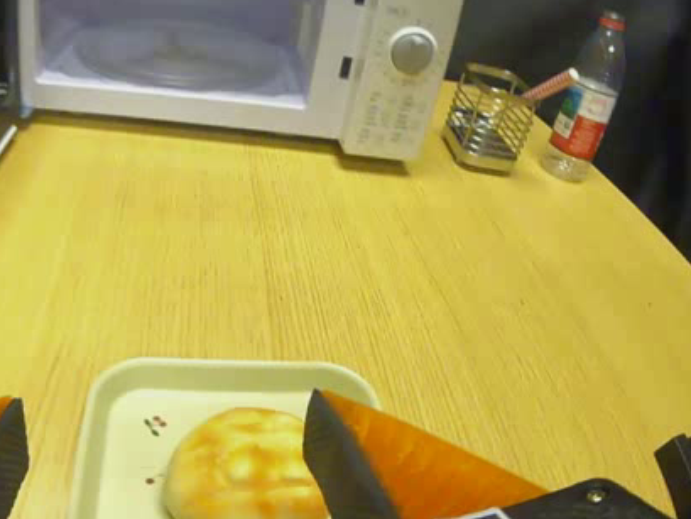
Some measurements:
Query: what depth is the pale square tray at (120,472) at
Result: 0.220 m
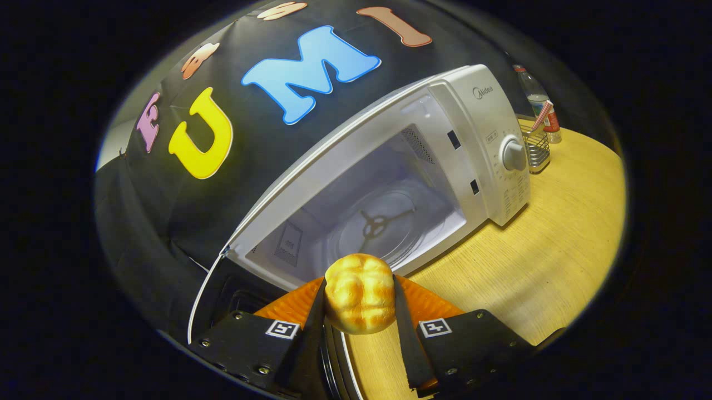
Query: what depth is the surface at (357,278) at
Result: 0.117 m
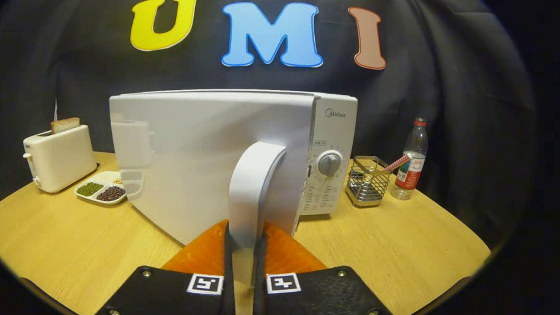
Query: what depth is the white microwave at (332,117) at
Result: 0.277 m
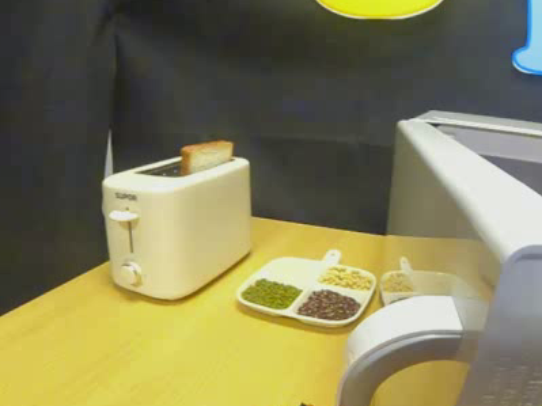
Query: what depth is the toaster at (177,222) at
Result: 0.484 m
